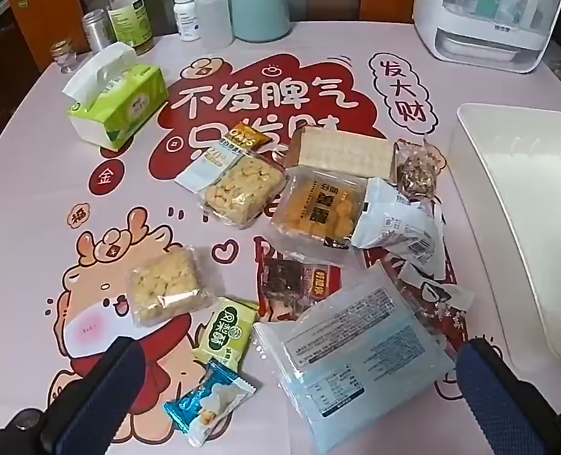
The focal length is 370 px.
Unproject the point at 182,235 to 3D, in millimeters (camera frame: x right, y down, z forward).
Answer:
(-113, 9, 419)

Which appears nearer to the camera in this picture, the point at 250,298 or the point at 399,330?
the point at 399,330

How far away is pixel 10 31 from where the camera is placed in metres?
1.270

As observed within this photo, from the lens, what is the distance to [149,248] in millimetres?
411

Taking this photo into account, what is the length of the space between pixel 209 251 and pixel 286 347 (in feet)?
0.503

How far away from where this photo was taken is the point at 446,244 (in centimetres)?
39.5

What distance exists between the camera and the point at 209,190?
0.410m

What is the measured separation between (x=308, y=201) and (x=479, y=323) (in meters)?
0.224

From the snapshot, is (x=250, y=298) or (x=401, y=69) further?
(x=401, y=69)

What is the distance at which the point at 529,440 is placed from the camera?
0.188 feet

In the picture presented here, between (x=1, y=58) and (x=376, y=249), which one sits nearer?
(x=376, y=249)

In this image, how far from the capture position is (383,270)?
14.01 inches

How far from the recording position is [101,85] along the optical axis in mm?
464

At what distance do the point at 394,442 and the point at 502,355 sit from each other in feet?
0.484

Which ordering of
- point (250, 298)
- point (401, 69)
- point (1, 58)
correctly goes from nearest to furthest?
1. point (250, 298)
2. point (401, 69)
3. point (1, 58)

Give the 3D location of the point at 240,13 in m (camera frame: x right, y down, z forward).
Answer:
(-0.076, -0.392, 0.598)

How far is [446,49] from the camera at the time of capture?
58.0cm

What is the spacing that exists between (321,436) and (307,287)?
0.478 ft

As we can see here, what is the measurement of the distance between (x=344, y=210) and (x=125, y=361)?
0.308 metres

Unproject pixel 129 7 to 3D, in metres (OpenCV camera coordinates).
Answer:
(-0.287, -0.413, 0.567)

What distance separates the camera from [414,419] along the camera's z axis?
29.6 cm

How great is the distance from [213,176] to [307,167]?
0.113 metres

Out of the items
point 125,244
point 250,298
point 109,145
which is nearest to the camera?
point 250,298
